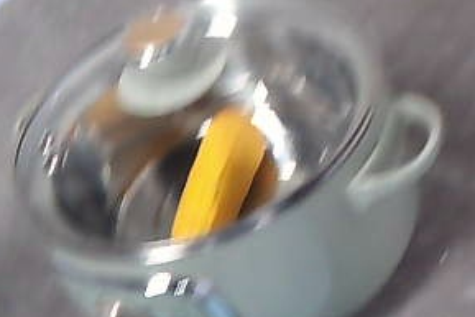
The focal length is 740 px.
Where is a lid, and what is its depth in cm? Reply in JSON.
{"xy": [273, 58], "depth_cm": 52.0}
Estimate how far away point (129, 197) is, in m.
0.538
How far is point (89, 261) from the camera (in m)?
0.413
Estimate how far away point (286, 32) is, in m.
0.502
